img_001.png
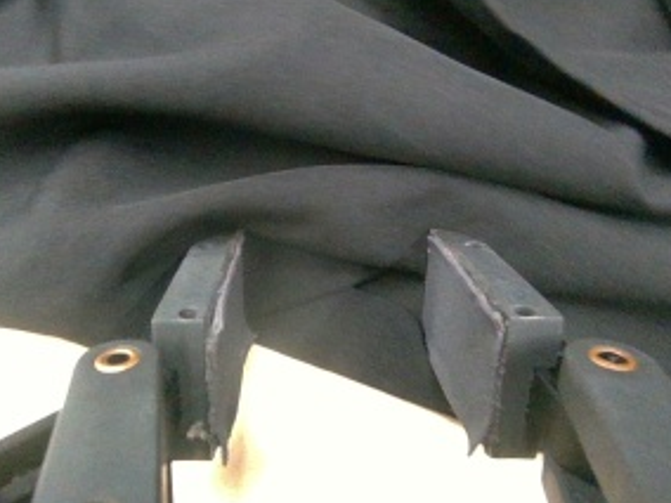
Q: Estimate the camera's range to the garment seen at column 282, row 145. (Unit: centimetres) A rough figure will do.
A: 11
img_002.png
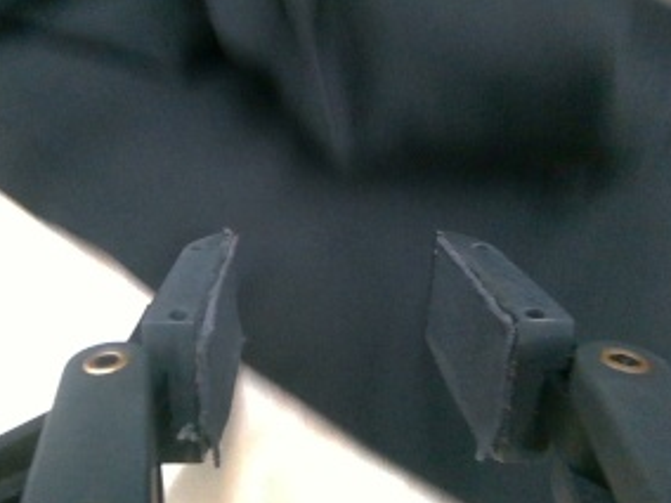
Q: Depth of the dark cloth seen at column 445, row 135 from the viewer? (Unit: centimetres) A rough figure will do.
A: 15
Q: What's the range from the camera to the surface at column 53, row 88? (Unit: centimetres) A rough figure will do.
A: 13
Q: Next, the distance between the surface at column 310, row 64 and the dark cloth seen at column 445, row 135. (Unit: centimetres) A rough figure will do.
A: 4
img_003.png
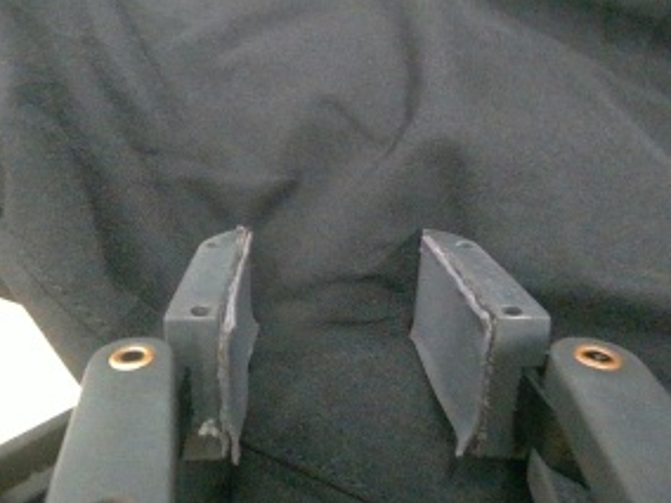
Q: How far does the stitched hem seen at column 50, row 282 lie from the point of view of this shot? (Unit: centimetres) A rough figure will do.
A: 10
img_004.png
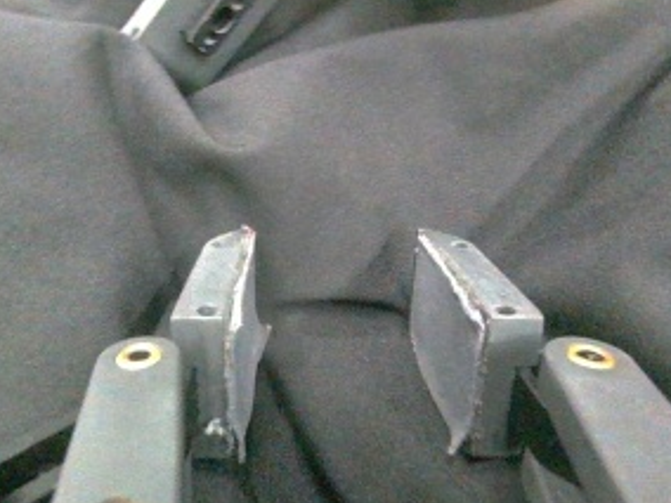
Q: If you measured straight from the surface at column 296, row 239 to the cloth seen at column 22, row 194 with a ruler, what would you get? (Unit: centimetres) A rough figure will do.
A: 7
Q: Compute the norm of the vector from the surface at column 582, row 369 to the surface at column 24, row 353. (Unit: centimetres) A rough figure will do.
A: 9
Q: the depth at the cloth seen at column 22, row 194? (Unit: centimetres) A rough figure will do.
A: 11
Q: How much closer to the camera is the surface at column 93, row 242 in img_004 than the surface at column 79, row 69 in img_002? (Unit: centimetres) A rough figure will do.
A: 3
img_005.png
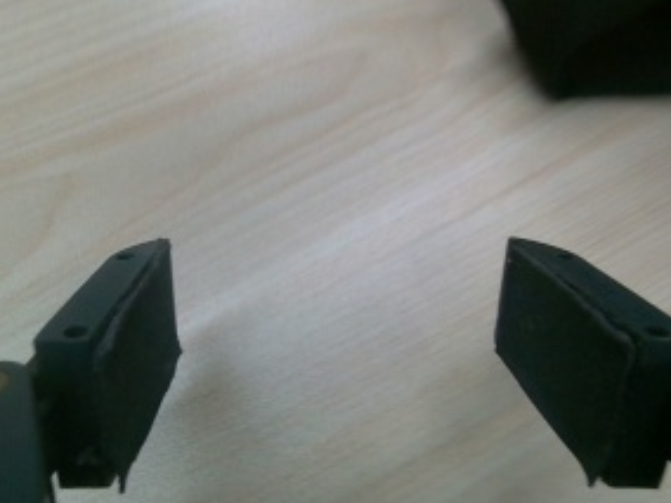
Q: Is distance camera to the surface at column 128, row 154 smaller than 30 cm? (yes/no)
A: Yes.
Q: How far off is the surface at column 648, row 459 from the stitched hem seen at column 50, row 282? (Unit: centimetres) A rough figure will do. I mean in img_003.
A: 11
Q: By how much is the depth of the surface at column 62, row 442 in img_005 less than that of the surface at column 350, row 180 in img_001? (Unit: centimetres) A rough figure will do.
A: 3
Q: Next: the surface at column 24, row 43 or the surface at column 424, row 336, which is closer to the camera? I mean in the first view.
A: surface at column 424, row 336
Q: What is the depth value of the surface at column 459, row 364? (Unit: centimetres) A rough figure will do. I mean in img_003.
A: 8
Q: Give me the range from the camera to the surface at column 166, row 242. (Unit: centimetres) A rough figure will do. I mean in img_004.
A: 12
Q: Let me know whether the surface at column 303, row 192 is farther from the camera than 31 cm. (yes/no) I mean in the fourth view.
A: No.
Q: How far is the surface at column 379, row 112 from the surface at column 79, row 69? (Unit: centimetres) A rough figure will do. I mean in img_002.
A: 9
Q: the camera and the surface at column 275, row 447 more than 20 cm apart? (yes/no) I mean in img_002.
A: No.
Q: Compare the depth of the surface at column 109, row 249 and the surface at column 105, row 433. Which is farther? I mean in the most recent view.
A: surface at column 109, row 249
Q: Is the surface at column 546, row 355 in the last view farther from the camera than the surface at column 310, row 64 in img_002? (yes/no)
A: No.
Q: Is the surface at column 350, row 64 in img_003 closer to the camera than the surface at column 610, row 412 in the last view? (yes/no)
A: No.
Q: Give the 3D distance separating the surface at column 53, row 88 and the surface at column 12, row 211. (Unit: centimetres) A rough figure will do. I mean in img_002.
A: 4
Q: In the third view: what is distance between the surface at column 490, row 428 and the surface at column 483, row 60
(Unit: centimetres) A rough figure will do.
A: 12
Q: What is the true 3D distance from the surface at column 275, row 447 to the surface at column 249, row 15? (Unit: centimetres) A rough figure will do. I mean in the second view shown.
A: 12
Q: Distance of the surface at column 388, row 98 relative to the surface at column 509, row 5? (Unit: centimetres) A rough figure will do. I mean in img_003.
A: 6
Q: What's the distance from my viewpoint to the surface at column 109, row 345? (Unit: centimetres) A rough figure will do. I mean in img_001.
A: 7
